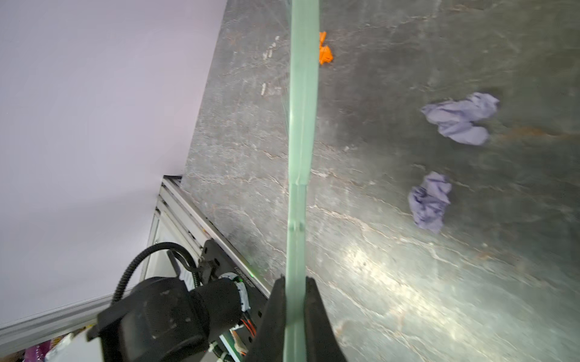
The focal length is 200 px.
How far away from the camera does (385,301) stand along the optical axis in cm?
19.1

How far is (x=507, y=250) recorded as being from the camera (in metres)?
0.15

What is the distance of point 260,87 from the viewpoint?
12.15 inches

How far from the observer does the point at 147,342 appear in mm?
180

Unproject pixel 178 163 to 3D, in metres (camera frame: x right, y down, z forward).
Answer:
(-0.280, -0.024, 0.494)

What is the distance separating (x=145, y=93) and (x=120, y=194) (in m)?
0.21

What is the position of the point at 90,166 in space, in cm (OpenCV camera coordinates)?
(-38.8, -1.3, 38.8)

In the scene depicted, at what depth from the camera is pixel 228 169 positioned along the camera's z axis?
0.34 m

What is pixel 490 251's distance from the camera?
15.2 centimetres

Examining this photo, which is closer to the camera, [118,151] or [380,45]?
[380,45]

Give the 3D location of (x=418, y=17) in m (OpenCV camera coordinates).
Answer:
(0.117, -0.137, 0.189)

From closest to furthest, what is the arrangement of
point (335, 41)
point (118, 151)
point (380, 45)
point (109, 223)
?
point (380, 45) → point (335, 41) → point (118, 151) → point (109, 223)

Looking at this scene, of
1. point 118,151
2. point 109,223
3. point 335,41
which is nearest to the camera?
point 335,41

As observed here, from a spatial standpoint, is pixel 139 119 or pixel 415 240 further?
pixel 139 119

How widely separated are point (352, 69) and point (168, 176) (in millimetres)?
468

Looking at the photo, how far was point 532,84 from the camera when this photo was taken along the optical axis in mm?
144

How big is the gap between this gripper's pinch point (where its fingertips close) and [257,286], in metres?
0.22

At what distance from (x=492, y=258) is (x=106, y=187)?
0.60m

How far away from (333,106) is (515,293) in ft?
0.69

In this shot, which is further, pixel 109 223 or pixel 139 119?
pixel 109 223

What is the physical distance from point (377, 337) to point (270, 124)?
260mm

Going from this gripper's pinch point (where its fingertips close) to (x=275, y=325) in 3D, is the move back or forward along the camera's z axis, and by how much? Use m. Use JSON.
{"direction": "back", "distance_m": 0.028}

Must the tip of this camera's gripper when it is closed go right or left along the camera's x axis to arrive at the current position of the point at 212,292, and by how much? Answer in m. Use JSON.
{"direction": "left", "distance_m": 0.102}

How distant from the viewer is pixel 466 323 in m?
0.16

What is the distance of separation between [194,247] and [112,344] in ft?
0.67

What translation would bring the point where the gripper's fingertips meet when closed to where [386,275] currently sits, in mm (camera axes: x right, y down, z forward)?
(89, 39, 97)

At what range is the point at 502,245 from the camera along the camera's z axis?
0.15m
